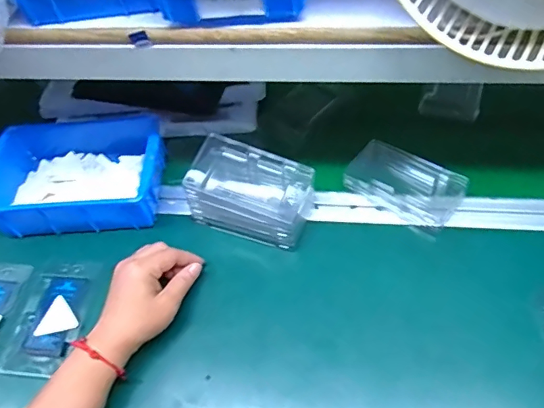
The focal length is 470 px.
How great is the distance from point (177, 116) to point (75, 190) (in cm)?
16.3

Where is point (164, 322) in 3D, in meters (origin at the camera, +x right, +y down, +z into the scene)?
(-0.107, 0.118, 0.475)

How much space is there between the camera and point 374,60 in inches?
17.15

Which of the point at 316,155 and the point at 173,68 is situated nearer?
the point at 173,68

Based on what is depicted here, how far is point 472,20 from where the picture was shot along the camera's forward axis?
0.361 meters

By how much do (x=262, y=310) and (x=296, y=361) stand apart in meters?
0.065

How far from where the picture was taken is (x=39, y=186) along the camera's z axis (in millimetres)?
622

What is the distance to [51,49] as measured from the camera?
17.55 inches

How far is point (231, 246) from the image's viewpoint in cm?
54.7

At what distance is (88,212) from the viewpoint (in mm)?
536

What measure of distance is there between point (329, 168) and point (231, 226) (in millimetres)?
167

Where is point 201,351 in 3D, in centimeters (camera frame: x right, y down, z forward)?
(-7.2, 15.1, 48.8)

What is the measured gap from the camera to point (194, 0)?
0.383 meters

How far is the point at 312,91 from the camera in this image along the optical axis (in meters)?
0.656

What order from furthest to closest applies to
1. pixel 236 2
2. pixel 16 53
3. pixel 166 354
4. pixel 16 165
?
1. pixel 16 165
2. pixel 166 354
3. pixel 16 53
4. pixel 236 2

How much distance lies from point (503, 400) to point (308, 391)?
0.179 metres

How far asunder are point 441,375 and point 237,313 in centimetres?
21.3

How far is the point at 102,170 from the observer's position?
62.3 cm

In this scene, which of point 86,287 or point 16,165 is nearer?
point 86,287

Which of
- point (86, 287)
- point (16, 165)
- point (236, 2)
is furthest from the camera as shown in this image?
point (16, 165)

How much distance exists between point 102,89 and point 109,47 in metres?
0.284

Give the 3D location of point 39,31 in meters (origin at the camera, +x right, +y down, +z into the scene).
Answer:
(-0.210, -0.155, 0.437)

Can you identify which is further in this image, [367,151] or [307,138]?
[307,138]
